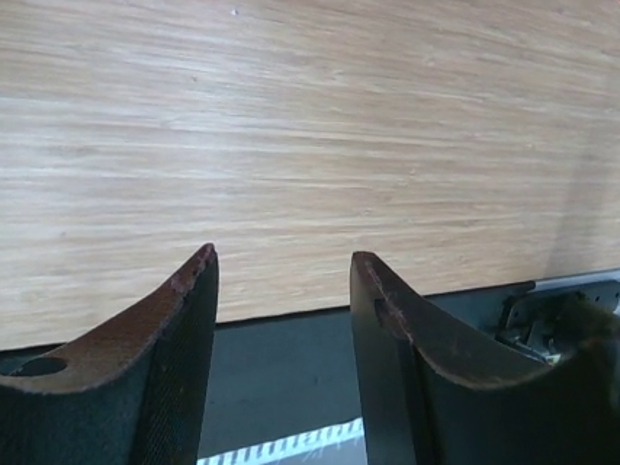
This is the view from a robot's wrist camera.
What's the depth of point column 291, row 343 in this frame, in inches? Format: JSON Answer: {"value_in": 16.6}
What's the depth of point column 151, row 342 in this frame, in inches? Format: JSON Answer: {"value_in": 3.5}
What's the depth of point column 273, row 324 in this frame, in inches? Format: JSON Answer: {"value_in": 16.0}
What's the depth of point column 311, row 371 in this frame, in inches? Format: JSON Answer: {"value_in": 17.3}
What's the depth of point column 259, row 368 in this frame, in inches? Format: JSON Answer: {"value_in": 16.2}
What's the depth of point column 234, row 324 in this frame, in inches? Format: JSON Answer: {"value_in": 15.4}
